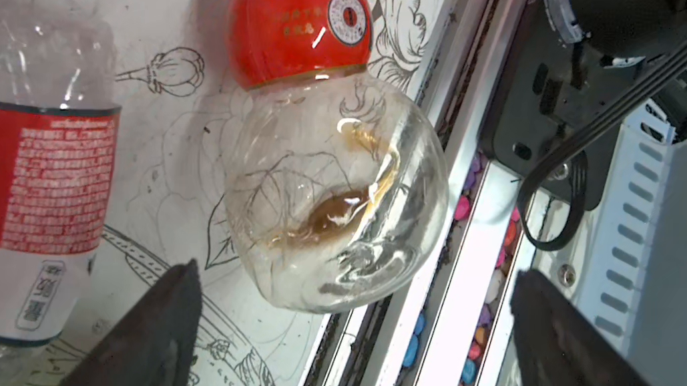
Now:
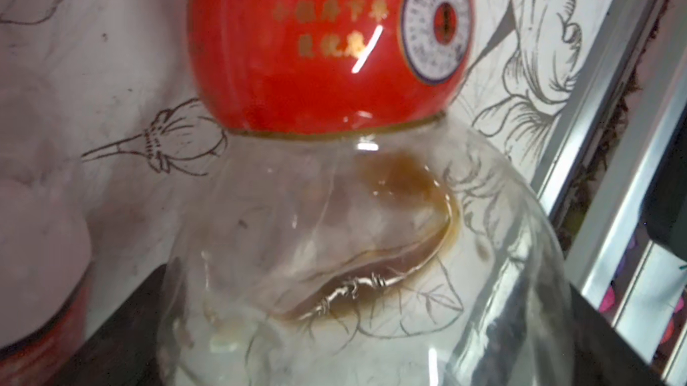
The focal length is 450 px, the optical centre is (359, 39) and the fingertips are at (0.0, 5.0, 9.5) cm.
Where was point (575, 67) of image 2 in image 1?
[423, 41]
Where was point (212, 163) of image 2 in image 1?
[192, 88]
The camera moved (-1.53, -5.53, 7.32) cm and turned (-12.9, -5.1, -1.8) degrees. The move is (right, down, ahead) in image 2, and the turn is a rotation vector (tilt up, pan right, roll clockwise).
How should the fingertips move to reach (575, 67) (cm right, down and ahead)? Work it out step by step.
Same point in image 1: (423, 41)
Lens distortion: small
Without the rotation = (423, 41) rotated by (12.9, 5.1, 1.8) degrees = (468, -60)
Shift in y = -60 - 67 = -127 px
Pixels from centre = -60 - 39 = -99 px
Depth = (focal length * move down - pixels from centre * move ahead) / shift = (450 * (-5.53) - (-99) * 7.32) / (-127) = (-2488.5 - (-724.68)) / (-127) = -1763.82 / (-127) = 13.9 cm
Right of the camera = (x - centre x) * depth / focal length = (575 - 359) * 13.9 / 450 = 6.7 cm
Down from the camera = (y - centre y) * depth / focal length = (67 - 39) * 13.9 / 450 = 0.9 cm
Offset = (right, down, depth) - fingertips = (6.7, 0.9, 13.9) - (0.0, 5.0, 9.5) = (6.7, -4.1, 4.4) cm
Between the fingers? no
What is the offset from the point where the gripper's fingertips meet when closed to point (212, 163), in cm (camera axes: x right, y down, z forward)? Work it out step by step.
Same point in image 1: (192, 88)
Lens distortion: small
Without the rotation = (192, 88) rotated by (12.9, 5.1, 1.8) degrees = (236, -18)
Shift in y = -18 - 163 = -181 px
Pixels from centre = -18 - 39 = -57 px
Depth = (focal length * move down - pixels from centre * move ahead) / shift = (450 * (-5.53) - (-57) * 7.32) / (-181) = (-2488.5 - (-417.24)) / (-181) = -2071.26 / (-181) = 11.4 cm
Right of the camera ~ -3.7 cm
Down from the camera ~ 2.9 cm
Offset = (right, down, depth) - fingertips = (-3.7, 2.9, 11.4) - (0.0, 5.0, 9.5) = (-3.7, -2.1, 1.9) cm
Between the fingers? no
